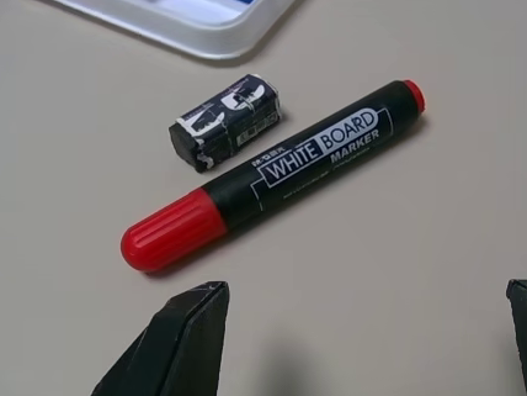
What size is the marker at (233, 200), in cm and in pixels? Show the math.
Real size ≈ 12.4 cm
Edge pixels: (125, 259), (424, 97)
Apparent size = √((424 − 125)² + (259 − 97)²) = 340 px
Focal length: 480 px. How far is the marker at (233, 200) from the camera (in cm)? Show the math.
Depth = focal length × real size / apparent size = 480 × 12.4 / 340 = 17.5 cm
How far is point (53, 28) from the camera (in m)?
0.22
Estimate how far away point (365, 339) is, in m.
0.16
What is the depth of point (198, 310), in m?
0.10
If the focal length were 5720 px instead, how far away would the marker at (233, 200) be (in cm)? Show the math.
Depth = focal length × real size / apparent size = 5720 × 12.4 / 340 = 208.6 cm
